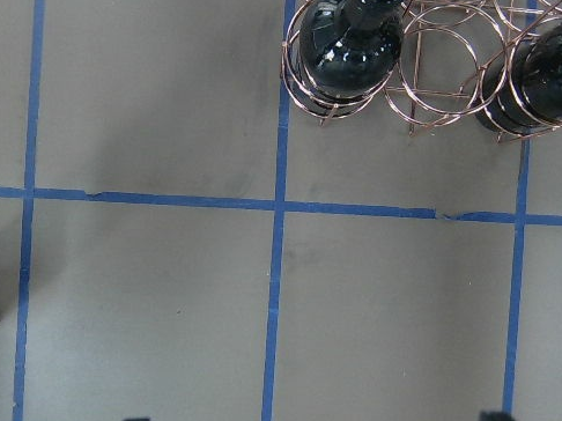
### So how far away from us is the surface at (300, 75) in this picture?
428 millimetres

### Please compute the straight-line distance between the surface at (392, 259) and the surface at (480, 357).
131 millimetres

### What's the distance to the surface at (392, 259) from the camera position?
526 millimetres

